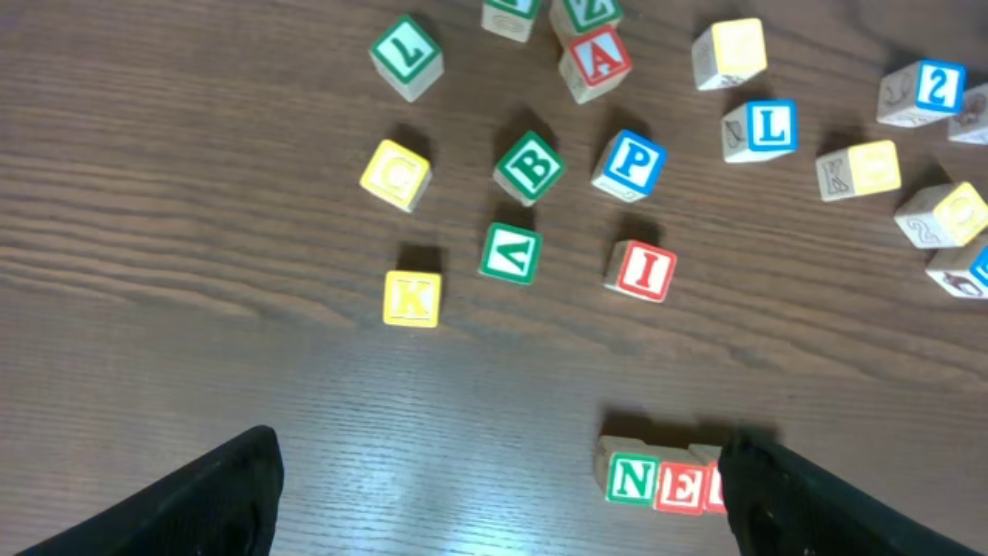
[request] What's the left-right separation from the fingertips to the green-faced cube located at column 530, row 169 (cm)? Just the number. Positive means right.
[reply] +2
[request] Tell me how much farther the gripper must advance to line up with the yellow cube located at column 395, row 176. Use cm. Just the number.
[reply] 21
[request] Which side of the fingers is the yellow cube located at column 395, row 176 on, and how far over (cm)? Just the number. Count right as positive.
[reply] -6
[request] Relative to the hand, does the red-faced cube located at column 642, row 263 fall on the left or right?
[reply] right
[request] What advance is still needed to bring the fingertips level with the red-faced cube located at column 642, row 263 (cm)? Just the number.
[reply] 20
[request] Robot, how far forward along the gripper's axis is the green-faced cube located at column 530, row 169 from your fingertips (cm)? Just the number.
[reply] 21
